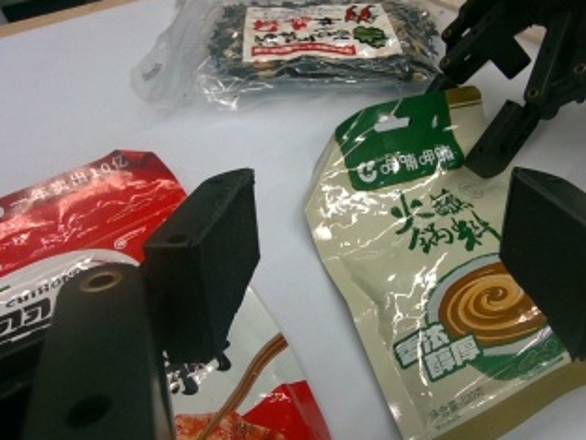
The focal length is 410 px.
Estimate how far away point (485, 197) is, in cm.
22.9
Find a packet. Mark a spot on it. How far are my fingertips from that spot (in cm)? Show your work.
Where the fingertips would meet: pixel (373, 198), depth: about 10.8 cm
Packet: pixel (472, 366), depth: about 16.2 cm
Ahead = object depth - fingertip depth = 16.2 - 10.8 = 5.4 cm
Right of the fingertips: about 4.2 cm
Down from the fingertips: about 6.5 cm
Total distance = sqrt(ahead^2 + right^2 + down^2) = sqrt(5.4^2 + 4.2^2 + 6.5^2) = 9.4 cm
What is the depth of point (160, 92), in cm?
28.4
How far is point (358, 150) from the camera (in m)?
0.228
